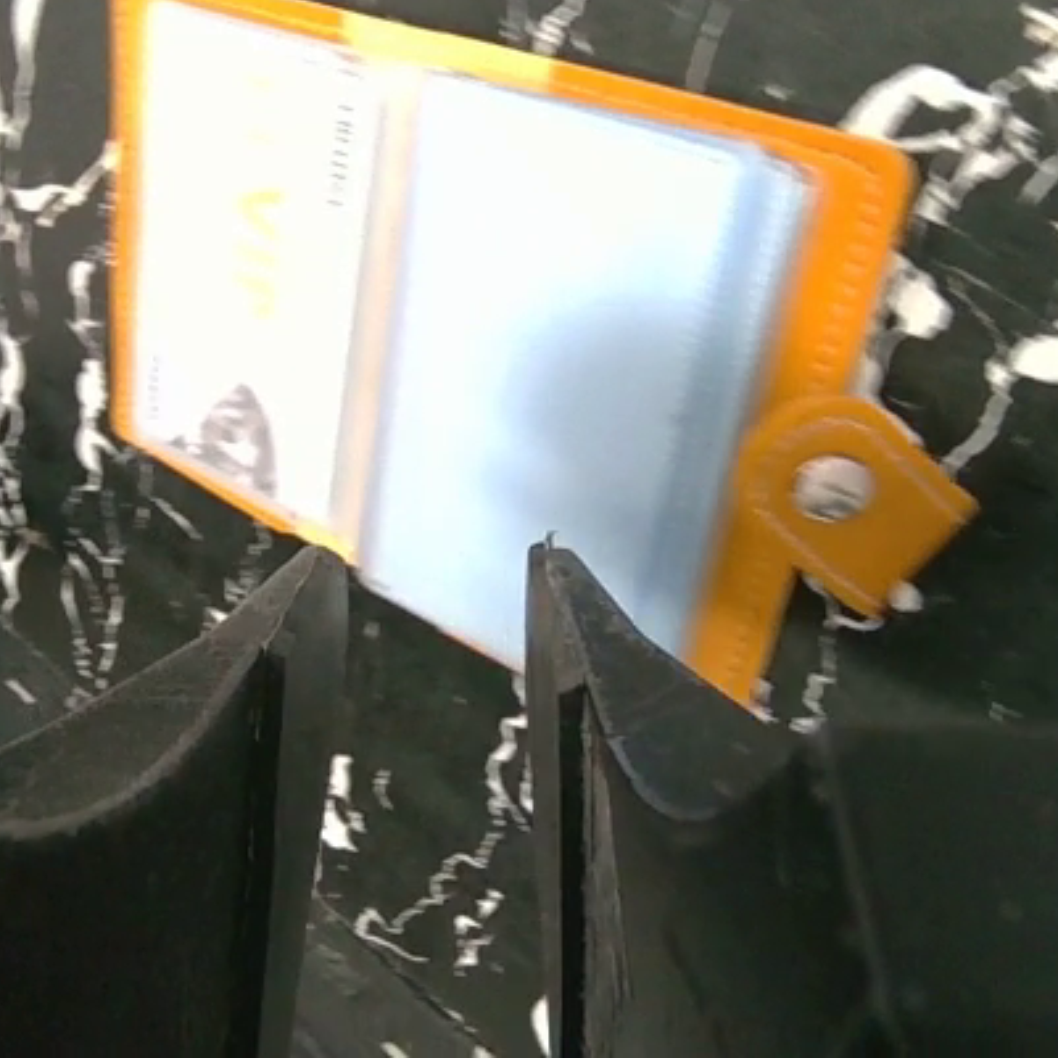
Judging by eye, the card holder at pixel (497, 267) is 18 centimetres from the camera.
Judging by eye, the pale VIP credit card at pixel (265, 114) is 21 centimetres from the camera.
Tip to tip, the pale VIP credit card at pixel (265, 114) measures about 9 centimetres.
Side to side, the width of the card holder at pixel (497, 267) is about 10 centimetres.
